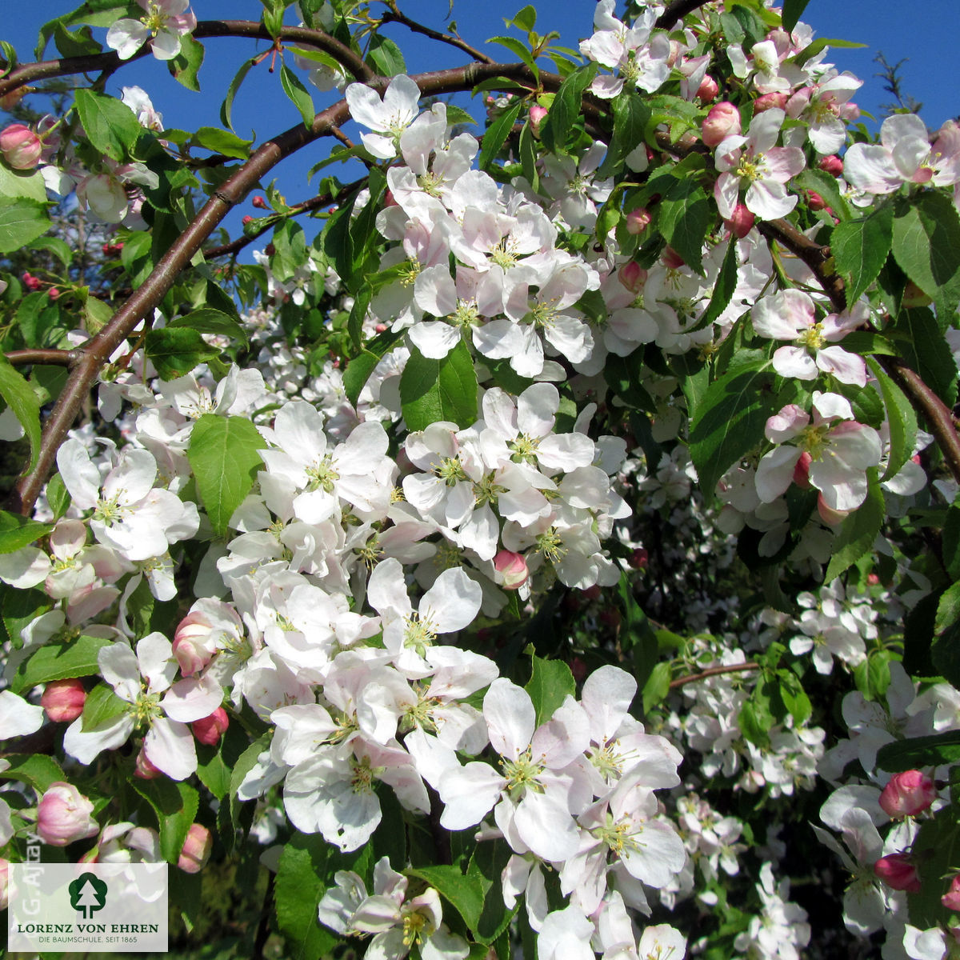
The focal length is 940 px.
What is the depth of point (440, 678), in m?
0.27
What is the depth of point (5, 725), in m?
0.28
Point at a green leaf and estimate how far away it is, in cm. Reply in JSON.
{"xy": [730, 422], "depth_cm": 29.7}
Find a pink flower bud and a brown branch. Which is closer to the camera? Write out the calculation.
Pink flower bud: pixel (64, 815), depth ≈ 26.8 cm
Brown branch: pixel (196, 240), depth ≈ 33.9 cm
Compare the depths: 26.8 < 33.9
Answer: pink flower bud
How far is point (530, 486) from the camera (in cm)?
30.8
